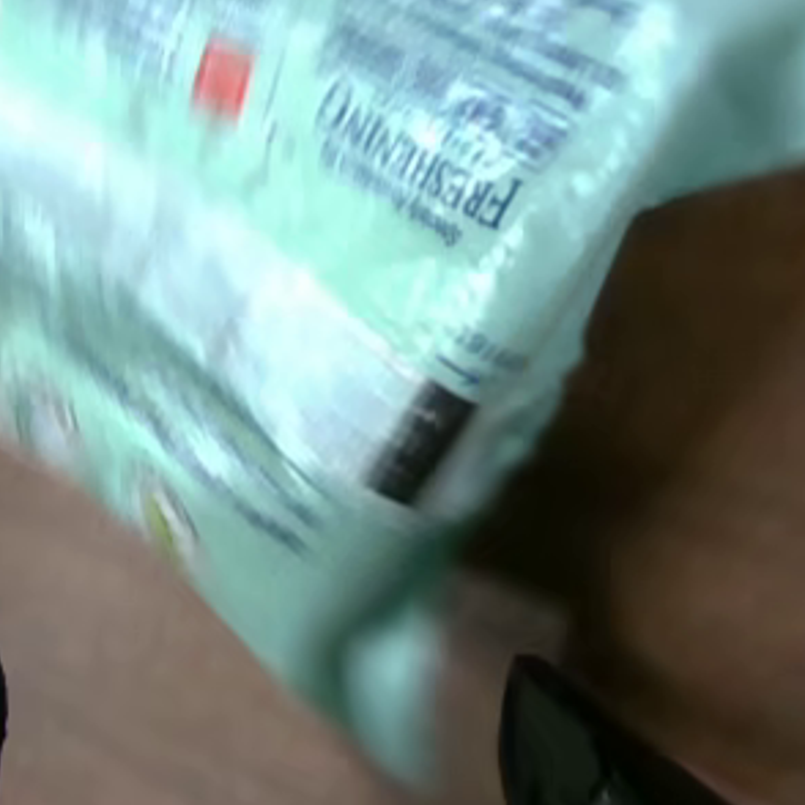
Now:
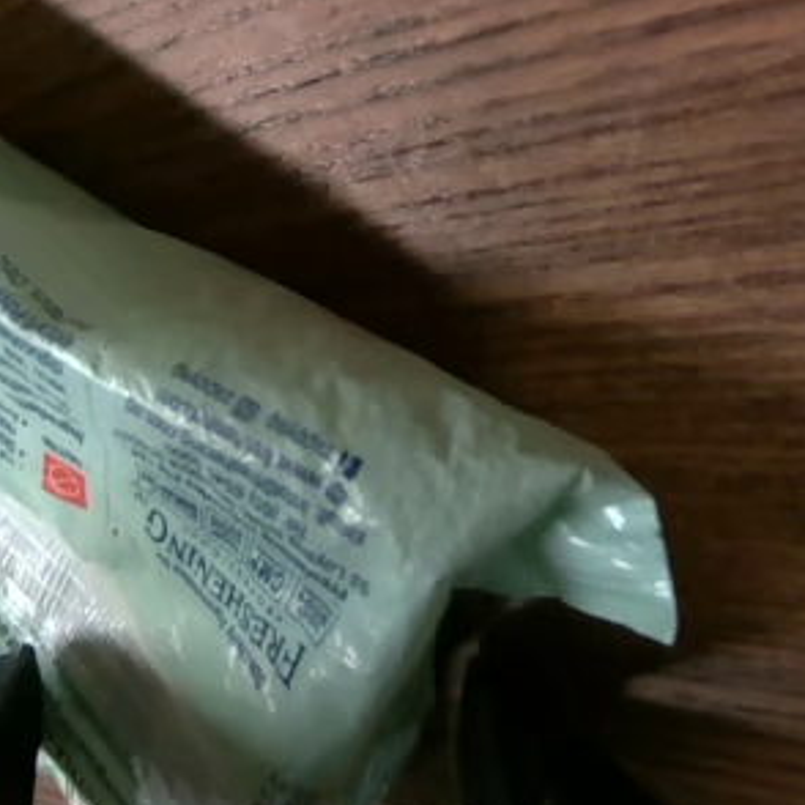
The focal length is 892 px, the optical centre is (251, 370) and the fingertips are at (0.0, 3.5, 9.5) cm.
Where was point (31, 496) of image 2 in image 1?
[164, 127]
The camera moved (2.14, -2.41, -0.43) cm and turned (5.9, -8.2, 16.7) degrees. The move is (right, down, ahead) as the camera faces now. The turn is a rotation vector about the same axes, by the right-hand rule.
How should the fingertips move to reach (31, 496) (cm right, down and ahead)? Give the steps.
In image 1: (164, 127)
Lens distortion: small
Corrected for the turn = (164, 127) rotated by (-5.9, 8.2, -16.7) degrees = (240, 240)
Disparity in y = 240 - 496 = -256 px
Pixels from centre = 240 - 370 = -130 px
Depth = (focal length · move down - pixels from centre · move ahead) / disparity = (892 · (-2.41) - (-130) · (-0.43)) / (-256) = (-2149.72 - 55.9) / (-256) = -2205.62 / (-256) = 8.6 cm
Right of the camera = (x - centre x) · depth / focal length = (31 - 251) · 8.6 / 892 = -2.1 cm
Down from the camera = (y - centre y) · depth / focal length = (496 - 370) · 8.6 / 892 = 1.2 cm
Offset = (right, down, depth) - fingertips = (-2.1, 1.2, 8.6) - (0.0, 3.5, 9.5) = (-2.1, -2.3, -0.9) cm
Between the fingers? no
